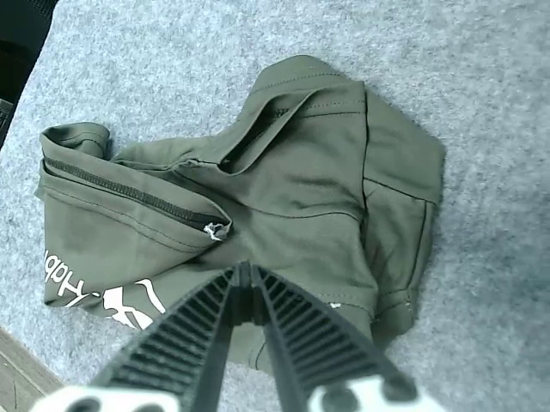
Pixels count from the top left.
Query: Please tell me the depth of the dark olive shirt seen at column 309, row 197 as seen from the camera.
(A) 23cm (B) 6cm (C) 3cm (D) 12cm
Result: A
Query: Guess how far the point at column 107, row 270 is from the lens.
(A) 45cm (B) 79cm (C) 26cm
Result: C
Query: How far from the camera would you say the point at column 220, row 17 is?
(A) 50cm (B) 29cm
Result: B
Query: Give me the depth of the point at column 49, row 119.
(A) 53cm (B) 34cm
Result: B
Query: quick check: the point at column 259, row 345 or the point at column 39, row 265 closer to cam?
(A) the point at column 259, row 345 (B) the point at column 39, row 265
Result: A
